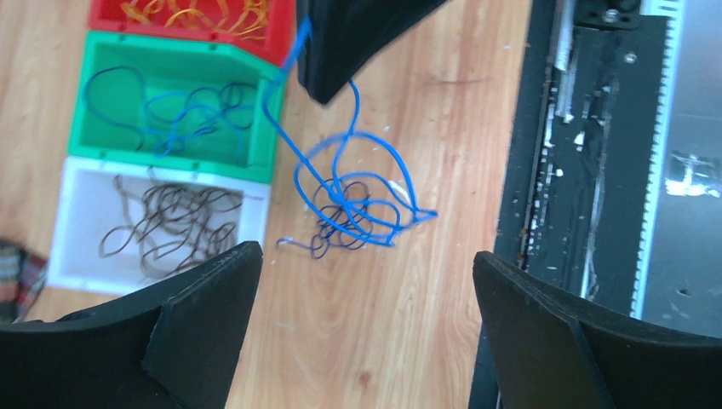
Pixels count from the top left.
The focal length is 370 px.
[request] need width of the green plastic bin
A. 12.0 cm
B. 17.5 cm
[reply] A
